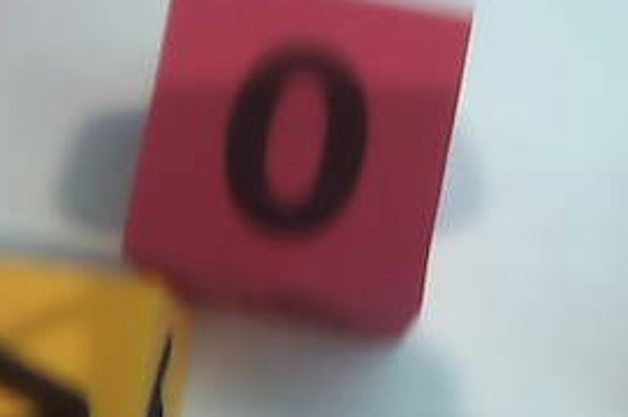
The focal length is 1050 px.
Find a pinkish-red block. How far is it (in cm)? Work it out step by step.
Position in the image: (302, 103)
Endpoints: (148, 122), (442, 176)
Apparent size = sqrt((442 - 148)^2 + (176 - 122)^2) = 299 px
Physical size ≈ 4.9 cm
Distance = focal length * physical size / apparent size = 1050 * 4.9 / 299 = 17.2 cm
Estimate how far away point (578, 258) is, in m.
0.221
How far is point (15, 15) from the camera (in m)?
0.229
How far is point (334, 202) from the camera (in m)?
0.172
